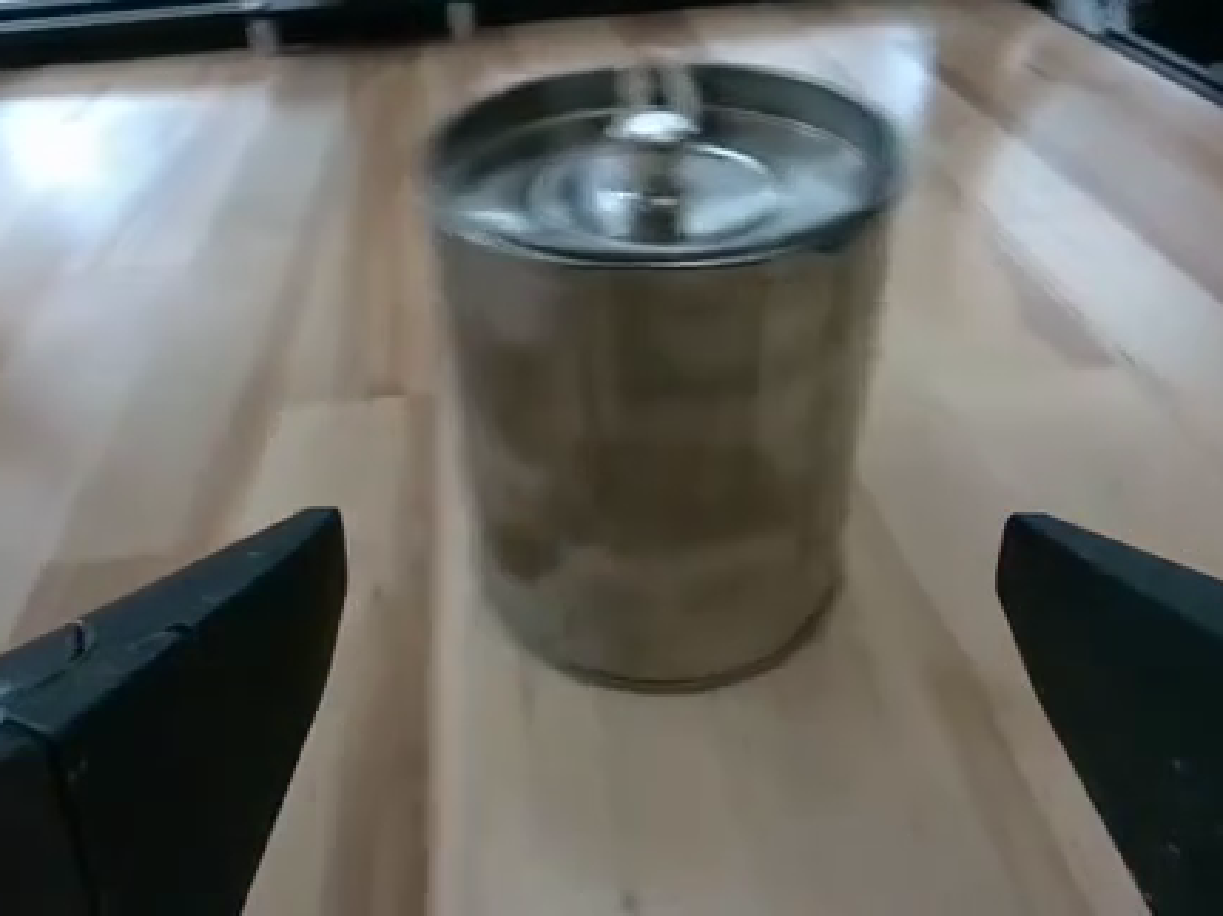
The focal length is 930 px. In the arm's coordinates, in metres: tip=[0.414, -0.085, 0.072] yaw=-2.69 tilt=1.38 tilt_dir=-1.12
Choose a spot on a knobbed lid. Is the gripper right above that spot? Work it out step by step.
Knobbed lid: at (661, 163)
Spot straight below the gripper: (674, 885)
Offset right in the picture ≈ 0.002 m
Offset up in the picture ≈ 0.055 m
Picture right, in the arm's axes = (cos(yaw), sin(yaw)) = (cos(-2.69), sin(-2.69)) = (-0.900, -0.436)
Picture up, in the arm's axes = (-sin(yaw), cos(yaw)) = (0.436, -0.900)
Move = offset right × picture right + offset up × picture up = 0.002 × (-0.900, -0.436) + 0.055 × (0.436, -0.900) = (0.022, -0.050) m
Goal = tip + move = (0.414, -0.085) + (0.022, -0.050) = (0.436, -0.135) m
Distance to move = √(0.022² + (-0.050)²) = 0.055 m
Lined up (within 0.02 m)? 0.055 ≥ 0.02, so no
